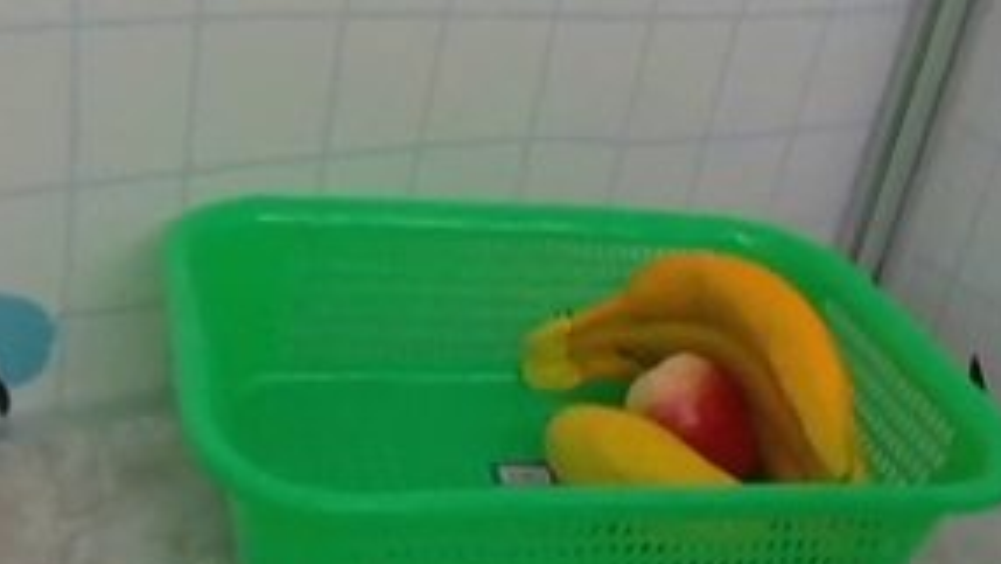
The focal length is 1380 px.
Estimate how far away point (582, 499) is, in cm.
52.5
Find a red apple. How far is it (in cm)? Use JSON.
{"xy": [680, 394], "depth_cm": 69.8}
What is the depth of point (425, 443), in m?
0.709
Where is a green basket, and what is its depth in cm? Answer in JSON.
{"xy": [355, 401], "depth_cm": 73.2}
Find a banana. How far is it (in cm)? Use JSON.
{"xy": [722, 306], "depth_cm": 70.1}
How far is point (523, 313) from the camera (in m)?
0.765
